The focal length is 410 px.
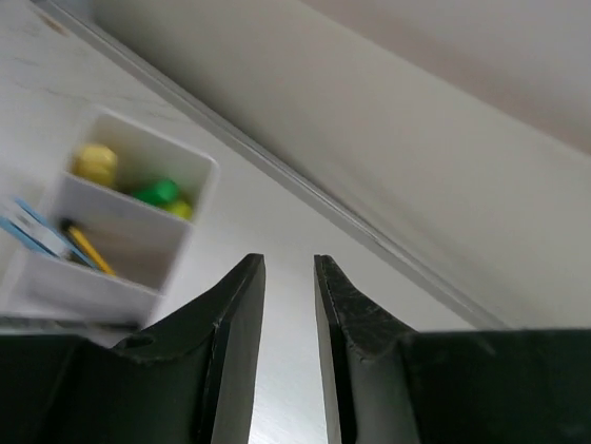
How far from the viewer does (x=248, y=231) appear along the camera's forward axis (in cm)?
46.2

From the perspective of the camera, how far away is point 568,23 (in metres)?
0.315

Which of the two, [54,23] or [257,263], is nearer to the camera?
[257,263]

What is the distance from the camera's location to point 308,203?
0.528 metres

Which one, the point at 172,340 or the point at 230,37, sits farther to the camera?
the point at 230,37

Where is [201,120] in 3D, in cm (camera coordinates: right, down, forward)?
(-11.5, -12.5, 50.8)

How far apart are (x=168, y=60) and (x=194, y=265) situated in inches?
11.18

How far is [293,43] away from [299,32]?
0.016 metres

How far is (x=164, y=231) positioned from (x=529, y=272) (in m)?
0.437

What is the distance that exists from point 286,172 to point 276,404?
0.927ft

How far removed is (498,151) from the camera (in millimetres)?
404

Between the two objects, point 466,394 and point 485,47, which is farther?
point 485,47

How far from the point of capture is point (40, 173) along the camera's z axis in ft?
1.257

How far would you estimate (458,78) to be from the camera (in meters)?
0.383

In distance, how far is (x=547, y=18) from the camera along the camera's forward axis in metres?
0.319

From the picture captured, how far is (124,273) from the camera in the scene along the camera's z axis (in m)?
0.371

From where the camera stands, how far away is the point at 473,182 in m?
0.443

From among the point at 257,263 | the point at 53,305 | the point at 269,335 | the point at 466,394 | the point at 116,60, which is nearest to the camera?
the point at 466,394

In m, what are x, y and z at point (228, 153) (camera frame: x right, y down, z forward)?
(-0.081, -0.083, 0.498)

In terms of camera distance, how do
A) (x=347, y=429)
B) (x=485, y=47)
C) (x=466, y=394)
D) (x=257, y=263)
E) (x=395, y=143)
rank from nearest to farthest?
1. (x=466, y=394)
2. (x=347, y=429)
3. (x=257, y=263)
4. (x=485, y=47)
5. (x=395, y=143)

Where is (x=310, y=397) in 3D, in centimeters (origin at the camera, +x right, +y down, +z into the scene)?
(1.5, 17.2, 40.7)

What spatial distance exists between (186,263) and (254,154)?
18.2cm

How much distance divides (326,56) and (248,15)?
9.6 centimetres
